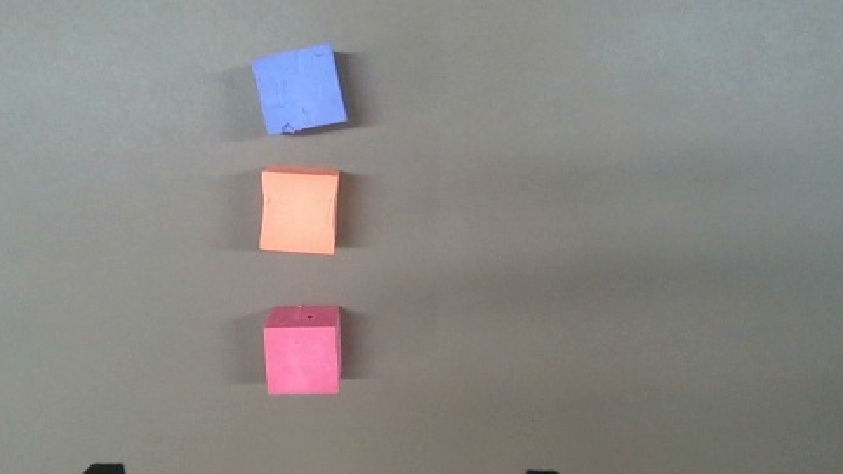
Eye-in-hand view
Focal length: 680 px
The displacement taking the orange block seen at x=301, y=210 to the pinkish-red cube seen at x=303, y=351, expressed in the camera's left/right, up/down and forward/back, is 0.0 centimeters to the right, 11.5 centimeters down and 1.3 centimeters forward.
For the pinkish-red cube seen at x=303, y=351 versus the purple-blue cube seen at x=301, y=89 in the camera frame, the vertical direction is down.
